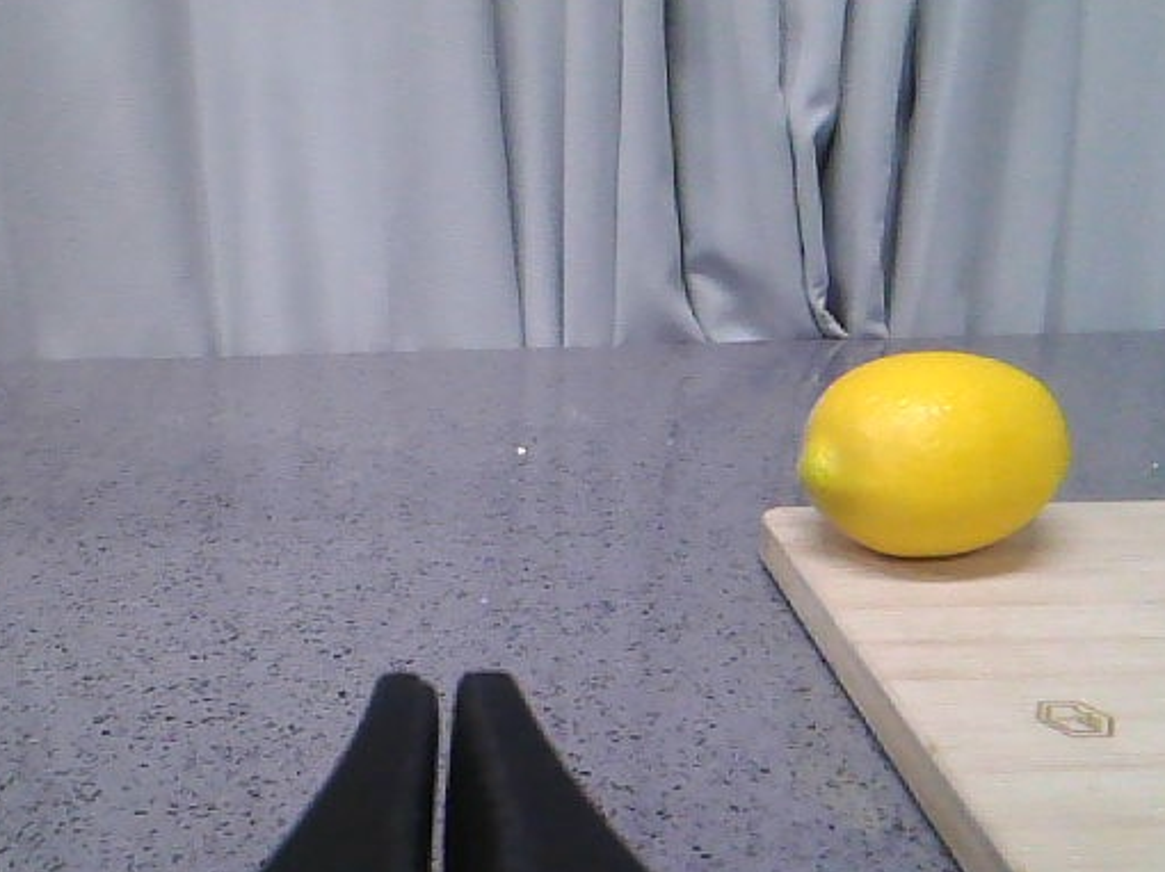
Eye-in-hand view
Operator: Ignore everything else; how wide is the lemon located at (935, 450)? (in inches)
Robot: 3.1 inches.
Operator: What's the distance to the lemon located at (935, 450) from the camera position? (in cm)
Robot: 33.2 centimeters.
